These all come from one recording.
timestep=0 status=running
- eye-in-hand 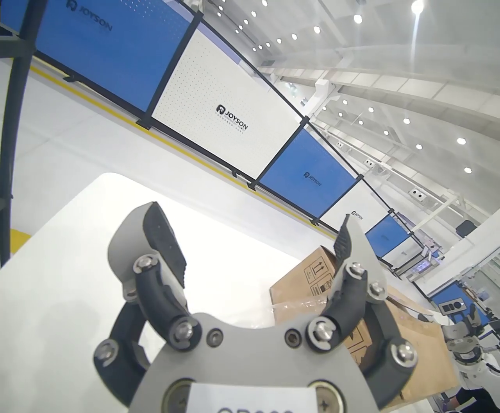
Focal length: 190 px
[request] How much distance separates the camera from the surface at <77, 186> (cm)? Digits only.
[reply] 98
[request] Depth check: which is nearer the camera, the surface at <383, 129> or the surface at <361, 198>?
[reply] surface at <361, 198>
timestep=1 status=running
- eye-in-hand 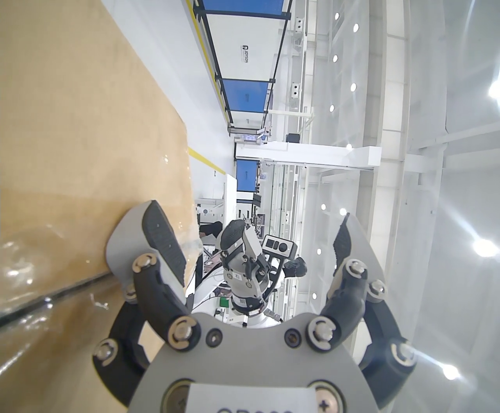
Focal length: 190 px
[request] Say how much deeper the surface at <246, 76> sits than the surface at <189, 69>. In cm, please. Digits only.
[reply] 112
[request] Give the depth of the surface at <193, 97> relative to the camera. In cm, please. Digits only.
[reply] 243
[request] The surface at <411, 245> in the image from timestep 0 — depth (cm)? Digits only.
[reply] 473
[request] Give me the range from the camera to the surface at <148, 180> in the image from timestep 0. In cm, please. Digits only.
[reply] 141
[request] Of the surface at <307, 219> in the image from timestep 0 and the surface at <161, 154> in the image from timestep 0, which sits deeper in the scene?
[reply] surface at <307, 219> in the image from timestep 0
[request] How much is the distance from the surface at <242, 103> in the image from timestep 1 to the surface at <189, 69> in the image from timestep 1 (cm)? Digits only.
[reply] 230
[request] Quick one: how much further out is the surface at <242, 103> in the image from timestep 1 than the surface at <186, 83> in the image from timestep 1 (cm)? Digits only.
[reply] 213
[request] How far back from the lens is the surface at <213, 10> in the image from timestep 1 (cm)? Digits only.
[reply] 205
